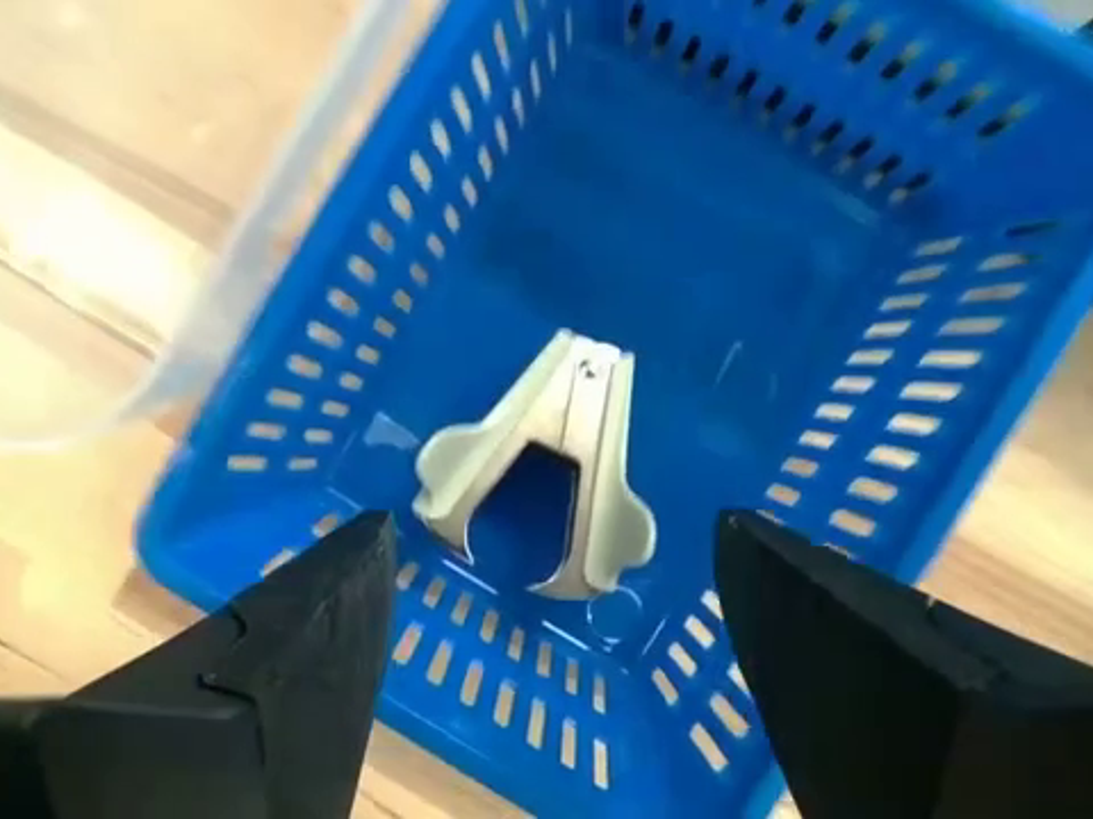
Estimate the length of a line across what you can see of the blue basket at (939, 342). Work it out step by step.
Physical size: about 16.2 cm
Edge pixels: (315, 109), (962, 513)
Size in the image = sqrt((962 - 315)^2 + (513 - 109)^2) = 763 px
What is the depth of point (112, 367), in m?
0.181
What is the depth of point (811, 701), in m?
0.080
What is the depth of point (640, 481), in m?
0.173
